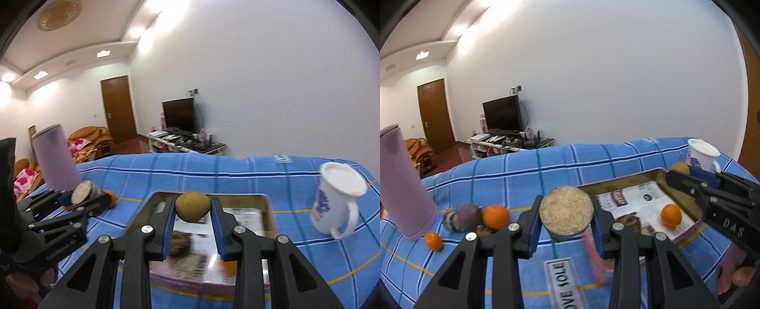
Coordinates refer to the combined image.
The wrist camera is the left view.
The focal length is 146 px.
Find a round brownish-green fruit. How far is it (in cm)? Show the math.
Pixel: (193, 206)
Edge pixels: (192, 191), (192, 223)
Span in the image = 223 − 191 = 32 px
Real span ≈ 2.4 cm
Depth = focal length × real span ÷ span in the image = 146 × 2.4 ÷ 32 = 10.9 cm
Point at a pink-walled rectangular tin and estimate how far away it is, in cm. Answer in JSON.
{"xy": [190, 283], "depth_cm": 10.5}
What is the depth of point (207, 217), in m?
0.241
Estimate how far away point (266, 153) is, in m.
1.222
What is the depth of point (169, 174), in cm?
33.1
